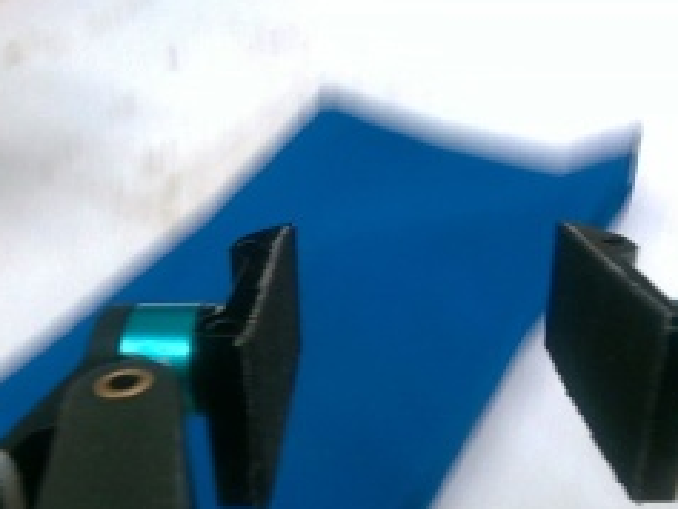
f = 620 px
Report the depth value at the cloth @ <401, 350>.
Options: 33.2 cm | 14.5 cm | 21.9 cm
21.9 cm
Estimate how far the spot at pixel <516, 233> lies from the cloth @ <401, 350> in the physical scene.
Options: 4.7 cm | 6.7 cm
6.7 cm
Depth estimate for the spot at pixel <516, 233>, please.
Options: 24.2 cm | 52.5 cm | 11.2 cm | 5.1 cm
24.2 cm
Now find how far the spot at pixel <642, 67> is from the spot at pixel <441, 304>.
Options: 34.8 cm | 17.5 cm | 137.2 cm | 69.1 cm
17.5 cm
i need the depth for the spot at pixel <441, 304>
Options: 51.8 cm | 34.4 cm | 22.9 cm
22.9 cm
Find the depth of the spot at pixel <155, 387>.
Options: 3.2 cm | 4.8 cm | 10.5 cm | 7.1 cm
7.1 cm
